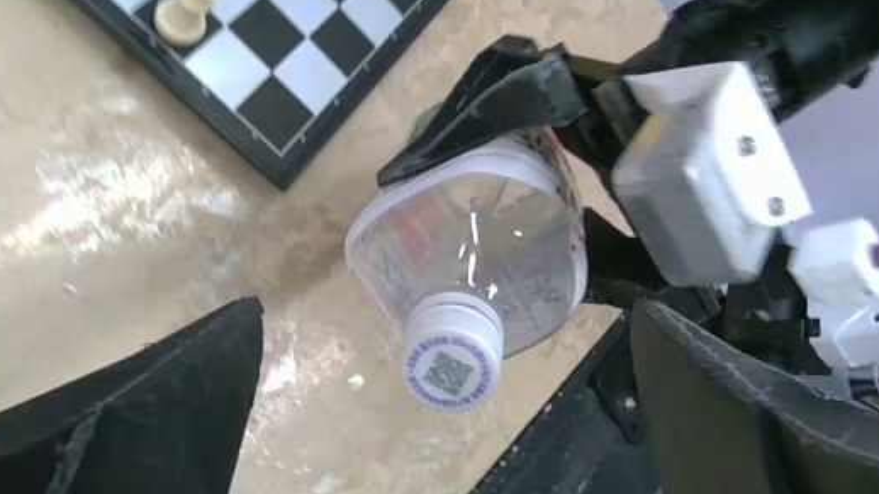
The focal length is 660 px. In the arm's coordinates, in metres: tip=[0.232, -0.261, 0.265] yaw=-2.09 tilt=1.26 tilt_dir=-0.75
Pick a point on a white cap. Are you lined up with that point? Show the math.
White cap: at (453, 350)
Where the gripper would land if lowered straight down: (172, 380)
Error right in the image ≈ 0.026 m
Error up in the image ≈ -0.003 m
Image right, in the arm's axes = (cos(yaw), sin(yaw)) = (cos(-2.09), sin(-2.09)) = (-0.496, -0.868)
Image up, in the arm's axes = (-sin(yaw), cos(yaw)) = (0.868, -0.496)
Move = error right · image right + error up · image up = 0.026 · (-0.496, -0.868) + (-0.003) · (0.868, -0.496) = (-0.015, -0.021) m
Goal = tip + move = (0.232, -0.261) + (-0.015, -0.021) = (0.217, -0.282) m
Length of the move = √((-0.015)² + (-0.021)²) = 0.026 m
Lined up (within 0.02 m)? 0.026 ≥ 0.02, so no
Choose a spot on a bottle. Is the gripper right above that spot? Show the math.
Bottle: at (467, 252)
Where the gripper would land if lowered straight down: (172, 380)
Error right in the image ≈ 0.045 m
Error up in the image ≈ 0.032 m
Image right, in the arm's axes = (cos(yaw), sin(yaw)) = (cos(-2.09), sin(-2.09)) = (-0.496, -0.868)
Image up, in the arm's axes = (-sin(yaw), cos(yaw)) = (0.868, -0.496)
Move = error right · image right + error up · image up = 0.045 · (-0.496, -0.868) + 0.032 · (0.868, -0.496) = (0.005, -0.055) m
Goal = tip + move = (0.232, -0.261) + (0.005, -0.055) = (0.237, -0.316) m
Length of the move = √(0.005² + (-0.055)²) = 0.055 m
Lined up (within 0.02 m)? 0.055 ≥ 0.02, so no
